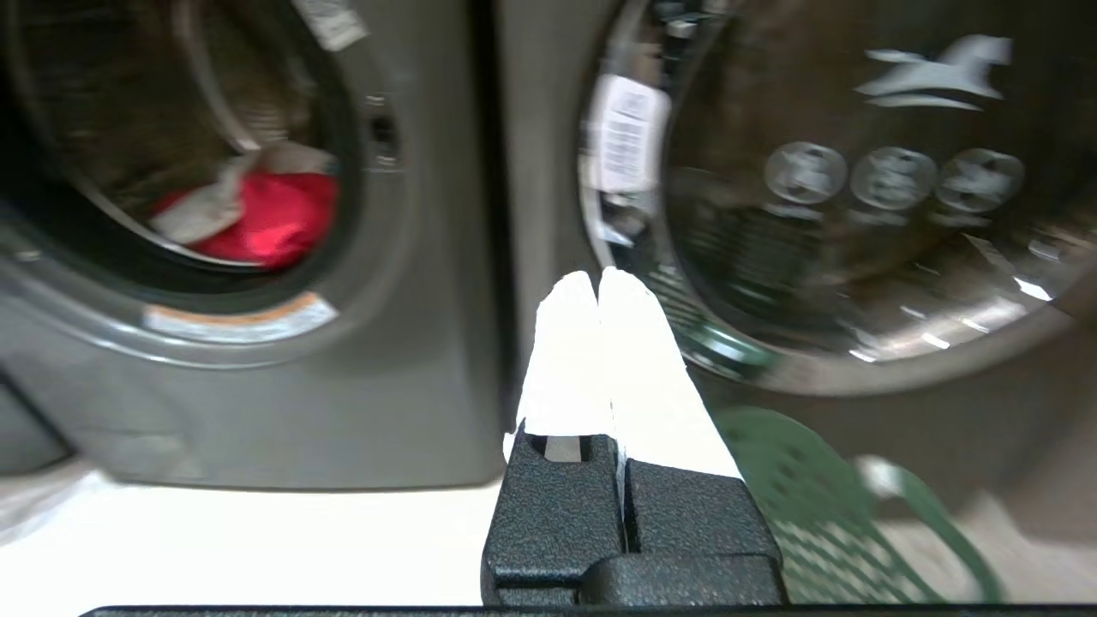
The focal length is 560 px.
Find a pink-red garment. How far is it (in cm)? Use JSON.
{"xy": [279, 230], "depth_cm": 68.9}
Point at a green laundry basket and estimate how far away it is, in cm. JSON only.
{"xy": [847, 568], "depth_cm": 55.6}
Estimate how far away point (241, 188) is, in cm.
77.6
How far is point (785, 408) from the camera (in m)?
0.655
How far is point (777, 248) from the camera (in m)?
0.528
